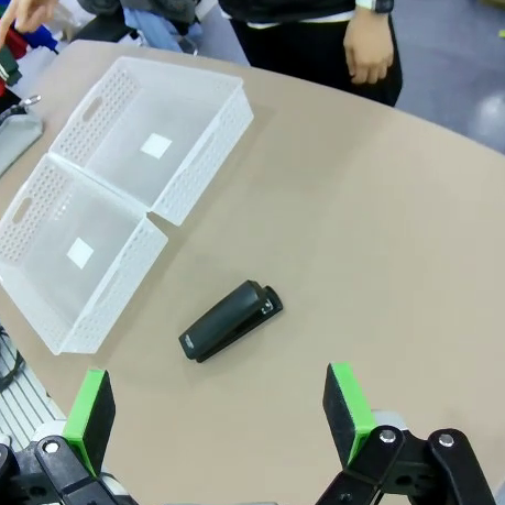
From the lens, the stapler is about 421 millimeters away.
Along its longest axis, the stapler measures 119 millimeters.
